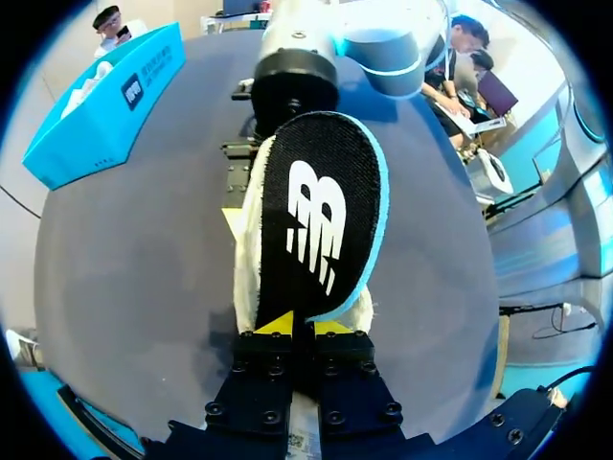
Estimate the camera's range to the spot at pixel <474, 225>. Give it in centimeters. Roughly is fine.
28 cm
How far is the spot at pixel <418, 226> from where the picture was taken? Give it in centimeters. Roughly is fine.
25 cm
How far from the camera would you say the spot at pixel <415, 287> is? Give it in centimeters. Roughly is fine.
22 cm
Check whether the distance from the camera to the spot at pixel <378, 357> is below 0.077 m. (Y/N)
N
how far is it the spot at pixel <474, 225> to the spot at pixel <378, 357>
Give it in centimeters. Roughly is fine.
29 cm
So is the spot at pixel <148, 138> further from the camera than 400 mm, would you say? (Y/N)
N
